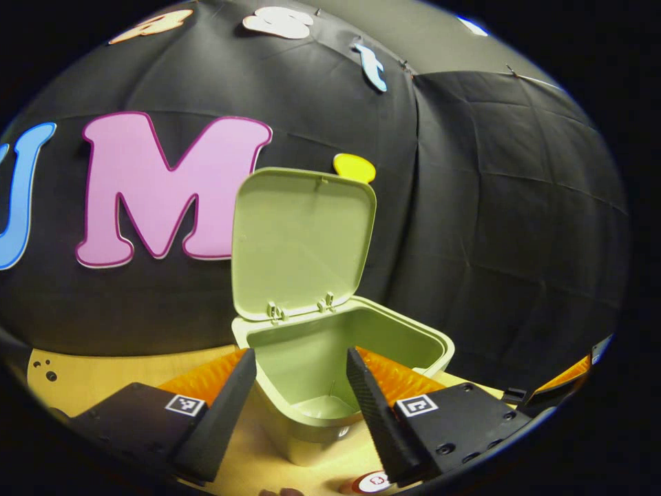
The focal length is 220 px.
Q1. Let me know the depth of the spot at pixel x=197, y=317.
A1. Close to 0.378 metres.

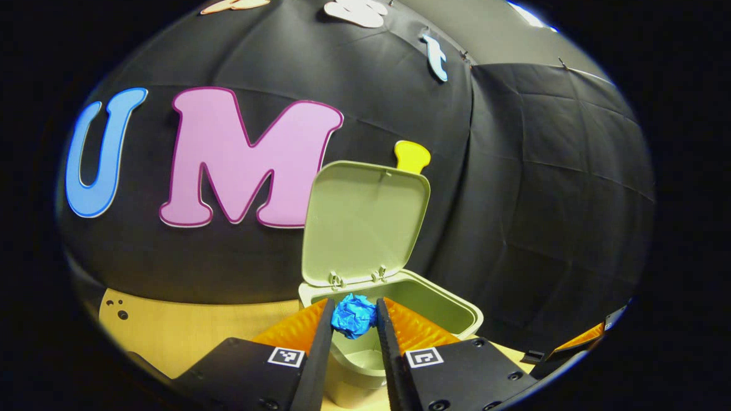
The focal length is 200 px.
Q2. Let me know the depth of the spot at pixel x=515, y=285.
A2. Close to 0.575 metres.

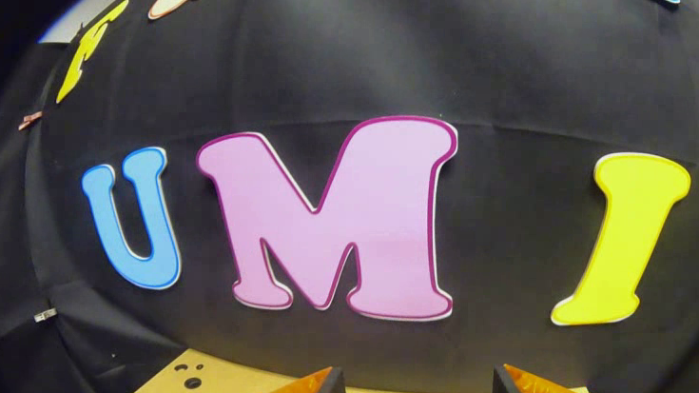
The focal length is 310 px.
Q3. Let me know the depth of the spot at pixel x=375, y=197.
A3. Close to 0.346 metres.

